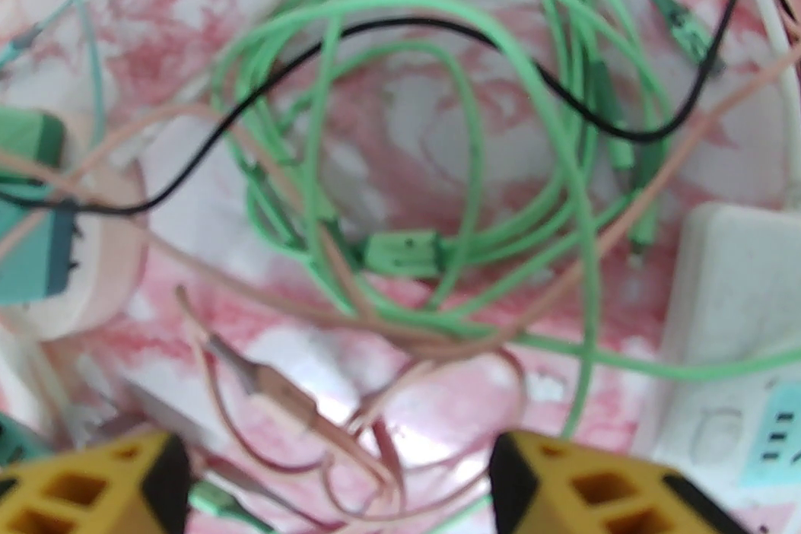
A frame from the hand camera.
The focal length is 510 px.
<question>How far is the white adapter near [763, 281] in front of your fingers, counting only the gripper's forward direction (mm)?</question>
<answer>16 millimetres</answer>
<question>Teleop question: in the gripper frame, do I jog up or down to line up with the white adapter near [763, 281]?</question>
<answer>up</answer>
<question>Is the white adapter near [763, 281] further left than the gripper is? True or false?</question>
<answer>false</answer>
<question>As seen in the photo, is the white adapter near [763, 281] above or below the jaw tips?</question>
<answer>above</answer>
